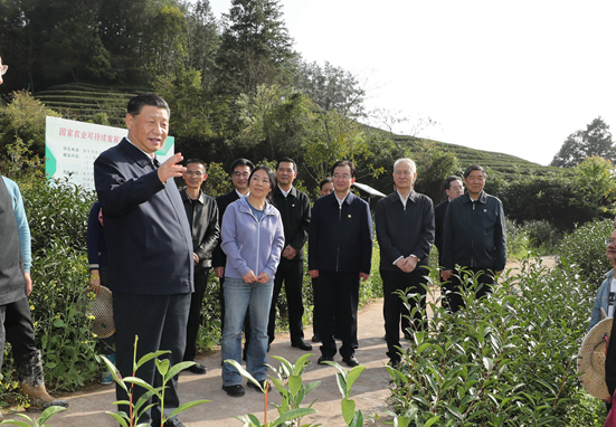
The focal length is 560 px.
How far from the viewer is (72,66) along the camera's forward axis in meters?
61.5

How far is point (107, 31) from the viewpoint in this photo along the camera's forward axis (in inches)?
2630

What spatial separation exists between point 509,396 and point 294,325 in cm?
400

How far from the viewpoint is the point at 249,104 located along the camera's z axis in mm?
41781

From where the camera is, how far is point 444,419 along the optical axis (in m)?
2.51

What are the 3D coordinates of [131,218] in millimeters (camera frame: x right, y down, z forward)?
(-1034, 29, 3183)

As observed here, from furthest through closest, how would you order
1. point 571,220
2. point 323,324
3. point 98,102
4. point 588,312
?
point 98,102
point 571,220
point 323,324
point 588,312

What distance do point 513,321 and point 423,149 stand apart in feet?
99.1

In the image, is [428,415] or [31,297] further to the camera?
[31,297]

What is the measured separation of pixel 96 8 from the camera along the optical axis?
6807 centimetres

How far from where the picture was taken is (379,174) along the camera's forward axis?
111ft

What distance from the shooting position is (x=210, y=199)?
5.60 meters

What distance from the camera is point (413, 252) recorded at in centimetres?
600

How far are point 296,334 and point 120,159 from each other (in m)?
3.69

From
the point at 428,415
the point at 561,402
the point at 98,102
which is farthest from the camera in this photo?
the point at 98,102

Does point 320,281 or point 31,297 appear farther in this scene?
point 320,281

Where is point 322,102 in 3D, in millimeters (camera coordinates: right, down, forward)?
(1430, -12195, 62750)

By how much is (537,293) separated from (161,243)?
2.98 metres

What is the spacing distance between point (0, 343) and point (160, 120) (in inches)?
64.9

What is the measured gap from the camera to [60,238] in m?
5.78

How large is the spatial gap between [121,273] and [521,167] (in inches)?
1827

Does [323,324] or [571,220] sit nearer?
[323,324]

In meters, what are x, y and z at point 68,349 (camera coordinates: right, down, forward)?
(-2.08, 1.18, 4.64)
